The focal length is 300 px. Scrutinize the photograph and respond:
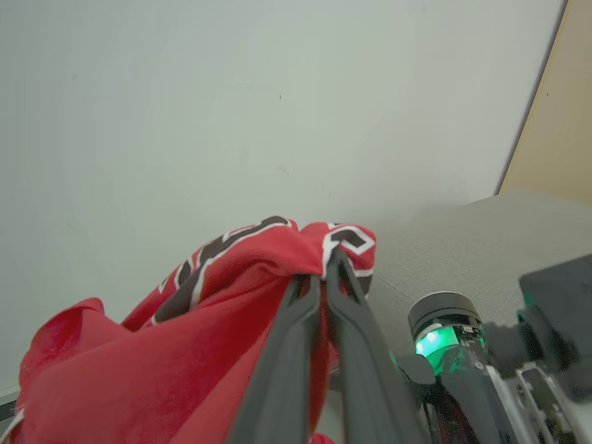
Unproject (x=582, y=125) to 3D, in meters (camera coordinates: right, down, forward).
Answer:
(1.155, -0.394, 1.108)

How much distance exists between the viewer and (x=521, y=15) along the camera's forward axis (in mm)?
1082

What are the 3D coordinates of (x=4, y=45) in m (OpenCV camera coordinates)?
(-0.385, -0.233, 0.403)

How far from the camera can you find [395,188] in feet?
3.340

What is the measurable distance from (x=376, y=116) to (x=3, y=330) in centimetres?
93.8

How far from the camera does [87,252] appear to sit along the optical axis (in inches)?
21.69

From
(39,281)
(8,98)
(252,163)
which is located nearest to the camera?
(8,98)

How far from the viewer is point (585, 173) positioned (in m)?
1.128

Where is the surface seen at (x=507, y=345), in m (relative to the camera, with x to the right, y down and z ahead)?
(0.073, 0.042, 0.095)

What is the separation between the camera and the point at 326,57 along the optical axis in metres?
0.689

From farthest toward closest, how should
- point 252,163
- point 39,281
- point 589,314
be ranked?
point 252,163 > point 39,281 > point 589,314

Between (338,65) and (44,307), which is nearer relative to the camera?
(44,307)

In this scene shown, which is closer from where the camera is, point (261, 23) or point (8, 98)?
point (8, 98)

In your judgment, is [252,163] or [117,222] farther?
[252,163]

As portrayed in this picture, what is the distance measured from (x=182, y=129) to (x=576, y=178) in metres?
1.504

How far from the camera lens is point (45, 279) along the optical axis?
1.724 ft

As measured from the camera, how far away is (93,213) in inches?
21.09

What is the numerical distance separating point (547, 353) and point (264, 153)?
656mm

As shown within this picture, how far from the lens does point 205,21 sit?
53.0 cm

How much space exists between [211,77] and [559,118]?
140.4 centimetres

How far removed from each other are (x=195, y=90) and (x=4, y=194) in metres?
0.339

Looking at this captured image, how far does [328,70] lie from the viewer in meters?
0.706

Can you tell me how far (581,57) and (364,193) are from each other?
106.8 cm
